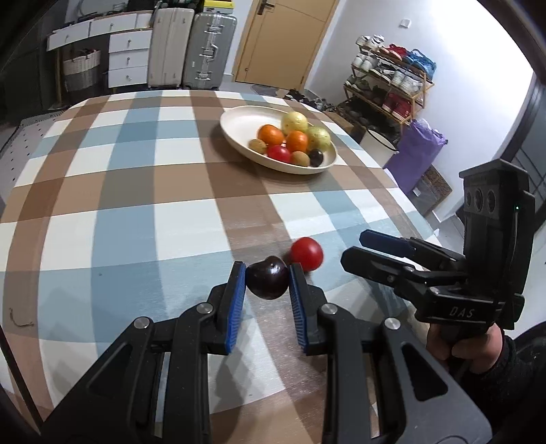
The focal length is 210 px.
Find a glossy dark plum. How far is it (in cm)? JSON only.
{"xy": [266, 279], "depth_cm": 11.8}
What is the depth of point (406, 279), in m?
0.104
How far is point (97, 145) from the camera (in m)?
0.220
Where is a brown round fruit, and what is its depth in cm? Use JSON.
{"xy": [298, 157], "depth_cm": 27.6}
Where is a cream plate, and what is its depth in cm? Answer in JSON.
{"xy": [241, 122], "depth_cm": 33.6}
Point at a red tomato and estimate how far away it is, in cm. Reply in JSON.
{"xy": [306, 252], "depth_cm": 18.2}
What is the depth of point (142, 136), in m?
0.258
